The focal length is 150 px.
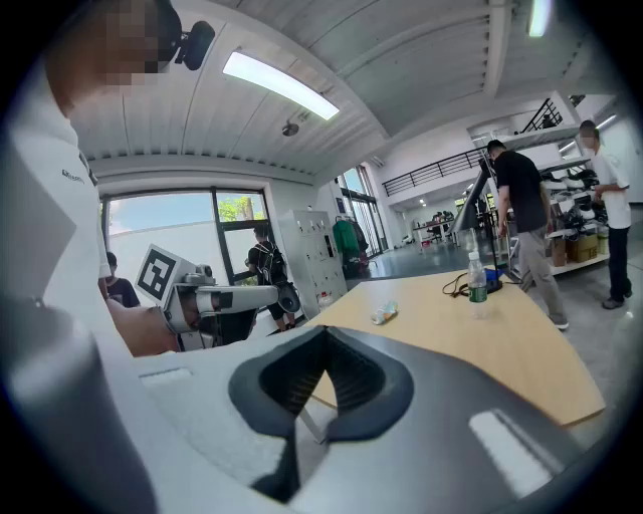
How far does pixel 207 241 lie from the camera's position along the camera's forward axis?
1.950 m

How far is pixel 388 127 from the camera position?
1996 millimetres

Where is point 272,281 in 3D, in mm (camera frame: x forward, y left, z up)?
(1852, 689, -328)

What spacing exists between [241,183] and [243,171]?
22.0 cm

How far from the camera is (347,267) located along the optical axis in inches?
143.63

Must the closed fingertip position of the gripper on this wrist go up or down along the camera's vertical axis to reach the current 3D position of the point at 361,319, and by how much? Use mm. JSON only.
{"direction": "down", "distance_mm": 246}

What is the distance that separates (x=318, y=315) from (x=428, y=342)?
0.580m

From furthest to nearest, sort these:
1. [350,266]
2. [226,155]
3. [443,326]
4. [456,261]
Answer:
[350,266] > [456,261] > [226,155] > [443,326]

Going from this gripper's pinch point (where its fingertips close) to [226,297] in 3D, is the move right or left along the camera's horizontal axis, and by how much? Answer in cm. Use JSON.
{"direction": "left", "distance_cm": 12.4}

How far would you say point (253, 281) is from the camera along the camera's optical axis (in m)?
2.321

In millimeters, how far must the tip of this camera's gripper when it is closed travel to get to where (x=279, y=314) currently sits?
2116

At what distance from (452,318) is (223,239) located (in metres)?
2.691

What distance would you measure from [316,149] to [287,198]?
41.42 inches

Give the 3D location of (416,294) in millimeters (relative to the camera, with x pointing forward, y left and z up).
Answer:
(748, -486, -212)

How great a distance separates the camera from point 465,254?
2.522 metres

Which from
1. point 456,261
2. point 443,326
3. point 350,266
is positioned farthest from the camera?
point 350,266

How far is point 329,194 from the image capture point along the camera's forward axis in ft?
12.432

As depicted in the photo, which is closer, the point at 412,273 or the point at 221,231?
the point at 221,231

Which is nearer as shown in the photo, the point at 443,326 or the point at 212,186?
the point at 443,326

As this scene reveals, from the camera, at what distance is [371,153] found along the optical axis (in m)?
2.382

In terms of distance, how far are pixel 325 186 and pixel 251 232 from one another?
2247 millimetres

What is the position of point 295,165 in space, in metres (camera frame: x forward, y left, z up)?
(2.693, 0.613, 1.780)

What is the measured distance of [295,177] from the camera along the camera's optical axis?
2901mm

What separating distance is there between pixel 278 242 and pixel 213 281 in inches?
98.79

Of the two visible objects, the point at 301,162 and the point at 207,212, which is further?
the point at 301,162

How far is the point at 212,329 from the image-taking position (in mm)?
189

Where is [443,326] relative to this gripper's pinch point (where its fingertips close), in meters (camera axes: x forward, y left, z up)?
(0.321, -0.414, -0.196)
